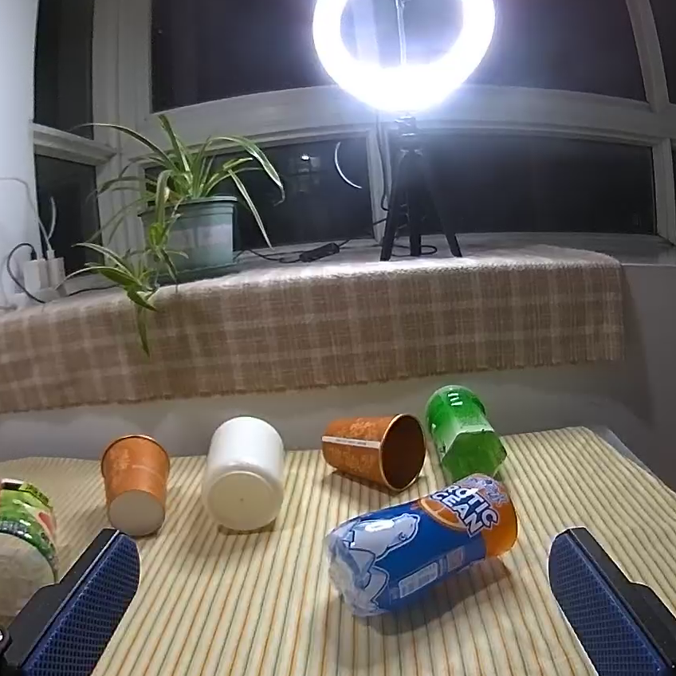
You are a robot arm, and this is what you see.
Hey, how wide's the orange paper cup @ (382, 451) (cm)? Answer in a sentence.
The orange paper cup @ (382, 451) is roughly 5.9 cm across.
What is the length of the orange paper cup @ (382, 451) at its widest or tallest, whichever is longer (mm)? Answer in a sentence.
The span of the orange paper cup @ (382, 451) along its longest direction is 99 mm.
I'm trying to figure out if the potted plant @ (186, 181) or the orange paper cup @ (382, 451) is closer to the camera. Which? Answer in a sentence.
Of the potted plant @ (186, 181) and the orange paper cup @ (382, 451), the one in front from the camera's view is the orange paper cup.
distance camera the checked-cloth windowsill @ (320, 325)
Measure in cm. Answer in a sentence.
In camera coordinates, the checked-cloth windowsill @ (320, 325) has a depth of 54.7 cm.
